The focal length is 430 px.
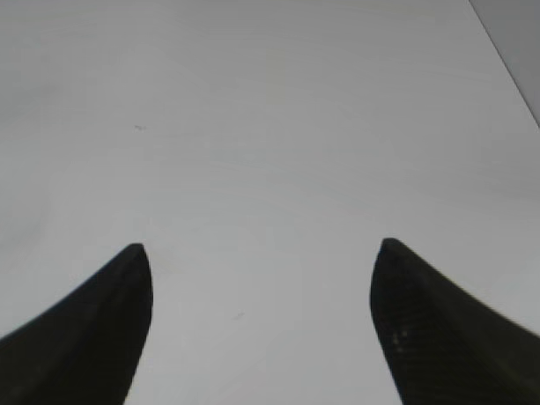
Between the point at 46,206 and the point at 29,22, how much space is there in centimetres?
30.2

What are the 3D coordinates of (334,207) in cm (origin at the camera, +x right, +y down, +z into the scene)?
(5.6, 0.4, 37.8)

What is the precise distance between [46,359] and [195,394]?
0.25m

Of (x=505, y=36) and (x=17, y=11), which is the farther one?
(x=17, y=11)

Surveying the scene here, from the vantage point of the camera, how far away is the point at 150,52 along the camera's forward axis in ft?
1.66

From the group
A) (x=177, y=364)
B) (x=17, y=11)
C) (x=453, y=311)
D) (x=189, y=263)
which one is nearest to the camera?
(x=453, y=311)

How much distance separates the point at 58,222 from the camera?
0.37 metres

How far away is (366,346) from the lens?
312 millimetres

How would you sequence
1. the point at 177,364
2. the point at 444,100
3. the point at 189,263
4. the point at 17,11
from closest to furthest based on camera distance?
the point at 177,364 < the point at 189,263 < the point at 444,100 < the point at 17,11

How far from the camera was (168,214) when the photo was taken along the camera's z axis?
376 millimetres

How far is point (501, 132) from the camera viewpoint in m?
0.43

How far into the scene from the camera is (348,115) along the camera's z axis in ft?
1.45

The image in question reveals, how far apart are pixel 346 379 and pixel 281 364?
0.04 metres

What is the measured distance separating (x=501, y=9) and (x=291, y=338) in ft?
1.50

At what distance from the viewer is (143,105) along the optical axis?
0.45 metres

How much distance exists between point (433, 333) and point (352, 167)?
0.32m

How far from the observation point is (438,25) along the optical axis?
0.53 m

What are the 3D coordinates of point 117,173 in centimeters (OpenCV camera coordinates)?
(-14.2, -2.7, 40.2)

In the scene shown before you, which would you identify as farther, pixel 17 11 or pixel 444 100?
pixel 17 11

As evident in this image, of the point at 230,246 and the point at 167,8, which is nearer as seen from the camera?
the point at 230,246

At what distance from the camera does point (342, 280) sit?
1.115 ft

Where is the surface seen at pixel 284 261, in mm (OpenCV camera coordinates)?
(12, 48, 349)

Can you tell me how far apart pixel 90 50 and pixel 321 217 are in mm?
349
